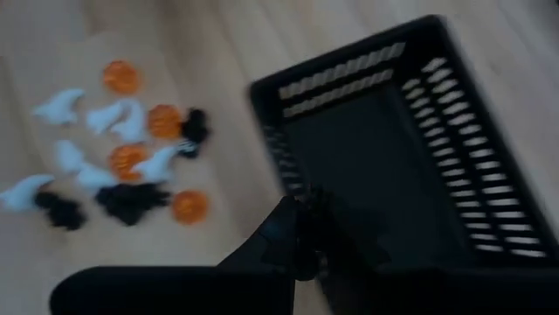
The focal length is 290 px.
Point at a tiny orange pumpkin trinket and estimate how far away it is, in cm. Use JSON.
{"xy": [190, 199], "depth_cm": 19.1}
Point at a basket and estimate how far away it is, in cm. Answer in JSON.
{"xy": [379, 130], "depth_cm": 19.4}
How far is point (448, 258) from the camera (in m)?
0.18
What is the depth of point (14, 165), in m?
0.20
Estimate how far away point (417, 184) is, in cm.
18.7
